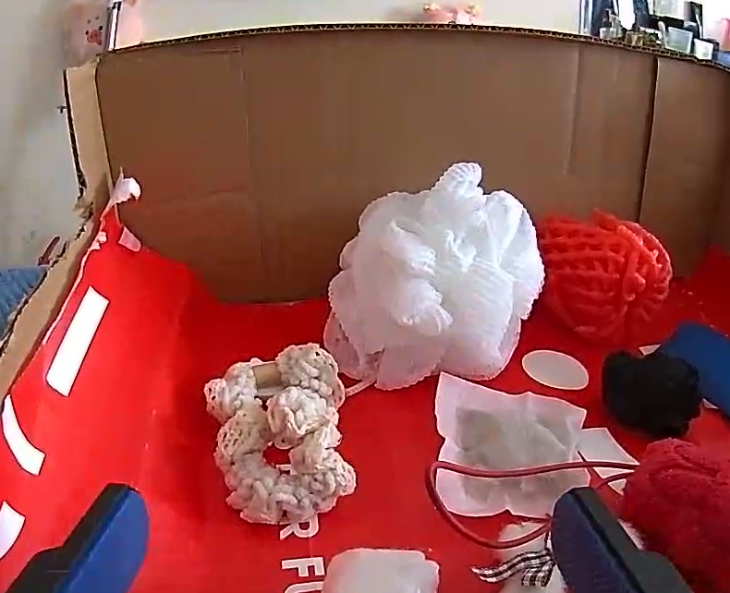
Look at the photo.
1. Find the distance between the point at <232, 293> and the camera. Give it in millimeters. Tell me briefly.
The point at <232, 293> appears at a camera distance of 286 mm.
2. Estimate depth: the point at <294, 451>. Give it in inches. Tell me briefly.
The z-distance from the camera to the point at <294, 451> is 6.7 in.
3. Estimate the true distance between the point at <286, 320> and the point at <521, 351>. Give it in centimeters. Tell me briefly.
The distance of the point at <286, 320> from the point at <521, 351> is about 11.4 cm.
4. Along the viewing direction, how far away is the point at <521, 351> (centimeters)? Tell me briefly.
The point at <521, 351> sits 25.5 cm from the camera.
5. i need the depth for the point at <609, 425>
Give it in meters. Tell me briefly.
From the viewpoint of this photo, the point at <609, 425> is 0.210 m away.
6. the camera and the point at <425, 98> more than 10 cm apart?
Yes
